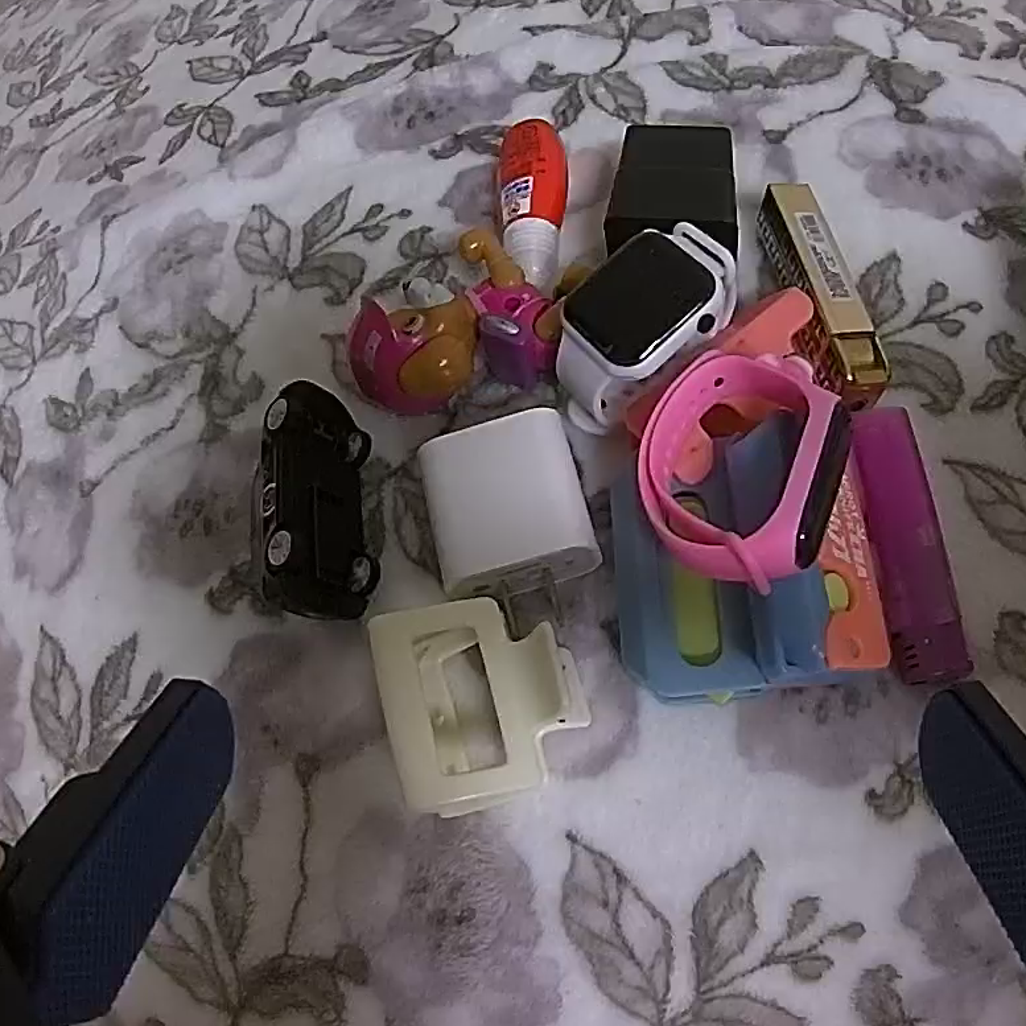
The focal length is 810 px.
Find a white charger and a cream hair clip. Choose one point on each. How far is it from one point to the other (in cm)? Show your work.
White charger: pixel (505, 506), depth ~ 21.3 cm
Cream hair clip: pixel (461, 712), depth ~ 19.5 cm
Difference across the image ~ 5.2 cm
Depth difference = 21.3 - 19.5 = 1.8 cm
Straight-line distance = sqrt(difference across the image**2 + depth difference**2) = sqrt(5.2**2 + 1.8**2) = 5.5 cm
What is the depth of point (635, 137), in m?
0.267
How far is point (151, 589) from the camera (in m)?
0.247
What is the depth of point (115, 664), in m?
0.236
